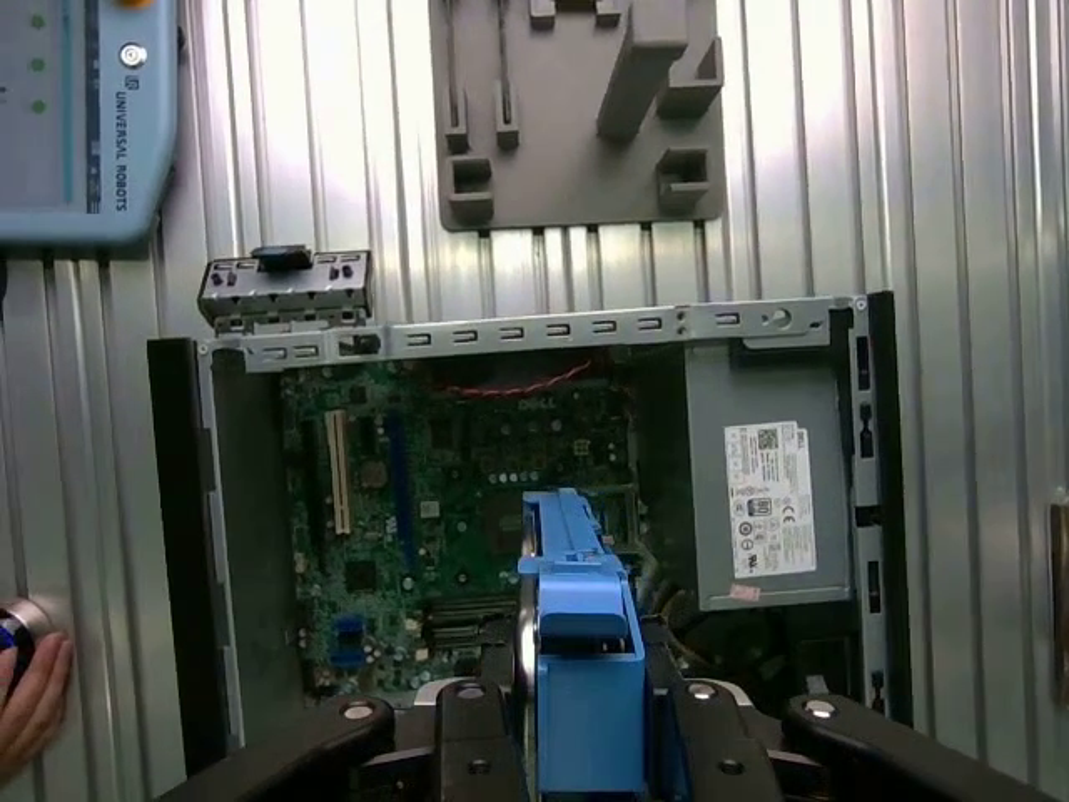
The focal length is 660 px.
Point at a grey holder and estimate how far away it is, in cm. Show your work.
Pixel: (577, 109)
Edges: (438, 116), (717, 103)
Size in pixels = sqrt((717 - 438)**2 + (116 - 103)**2) = 279 px
Real size ~ 19.5 cm
Depth = focal length * real size / size in pixels = 660 * 19.5 / 279 = 46.1 cm
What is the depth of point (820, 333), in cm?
31.8
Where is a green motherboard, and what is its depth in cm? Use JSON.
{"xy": [410, 466], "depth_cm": 46.7}
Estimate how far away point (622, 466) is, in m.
0.47
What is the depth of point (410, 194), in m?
0.48
